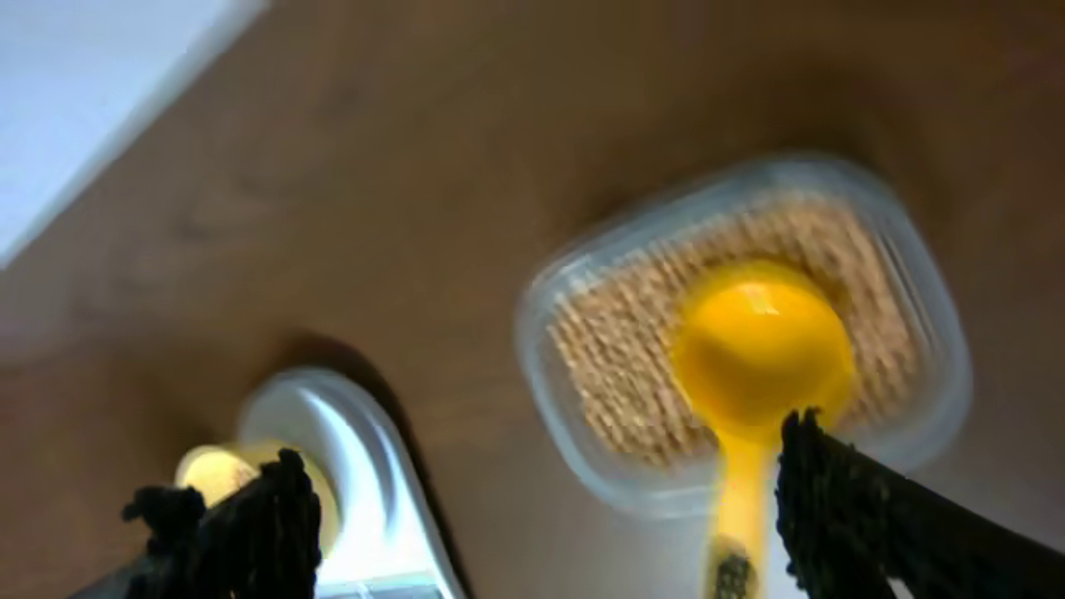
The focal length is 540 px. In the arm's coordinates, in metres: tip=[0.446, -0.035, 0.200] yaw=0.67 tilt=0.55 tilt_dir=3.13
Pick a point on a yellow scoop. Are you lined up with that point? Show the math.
Yellow scoop: pixel (762, 360)
Where the gripper would land: (679, 349)
Gap right in the picture ≈ 0.034 m
Gap up in the picture ≈ -0.001 m
Picture right, in the arm's axes = (cos(yaw), sin(yaw)) = (cos(0.67), sin(0.67)) = (0.784, 0.621)
Picture up, in the arm's axes = (-sin(yaw), cos(yaw)) = (-0.621, 0.784)
Move = gap right × picture right + gap up × picture up = 0.034 × (0.784, 0.621) + (-0.001) × (-0.621, 0.784) = (0.027, 0.020) m
Goal = tip + move = (0.446, -0.035) + (0.027, 0.020) = (0.473, -0.015) m
Distance to move = √(0.027² + 0.020²) = 0.034 m
Lined up (within 0.02 m)? 0.034 ≥ 0.02, so no
